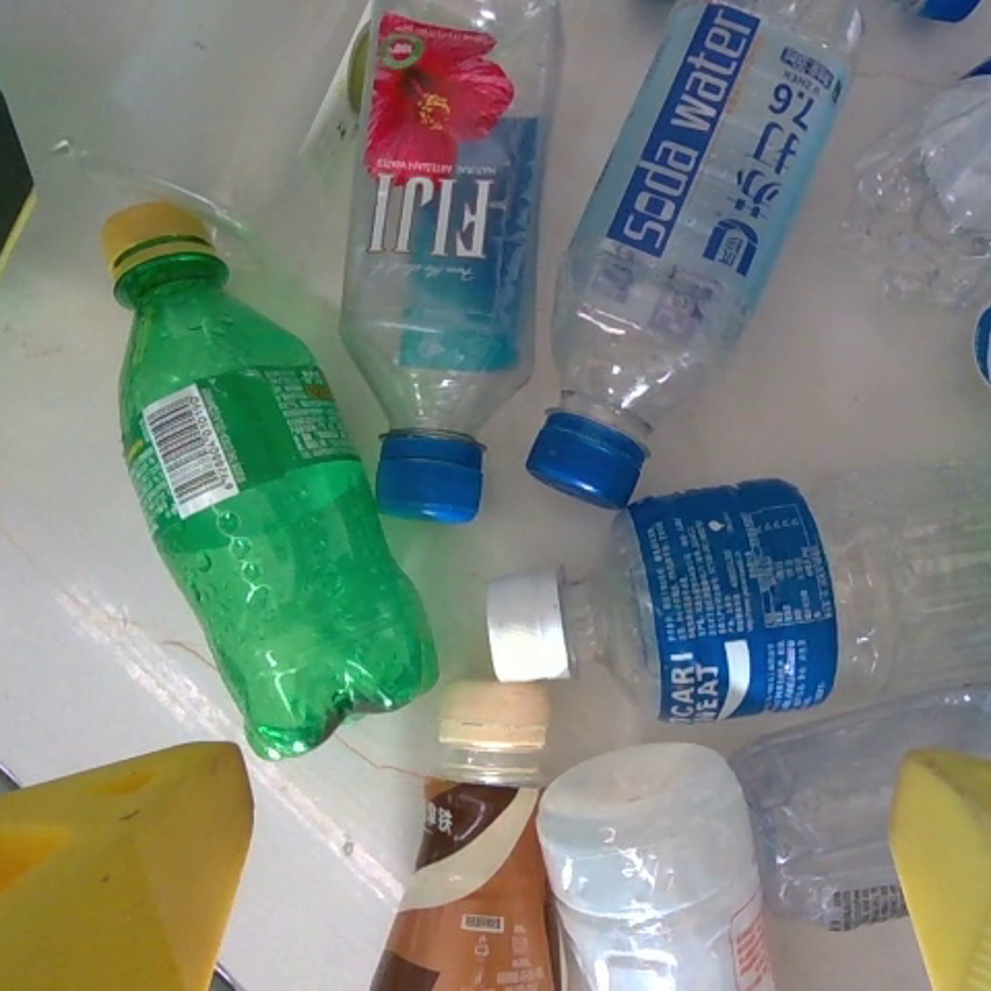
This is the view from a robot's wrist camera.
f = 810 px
Suppose someone pokes the green bottle at (244, 465) so it slides left in the picture; does it go away from the centre or toward the centre of the frame?

away from the centre

Which way would a fan aimed from the blue cap at (583, 459) at the green bottle at (244, 465) push the air, left or right as seen by the camera?

left

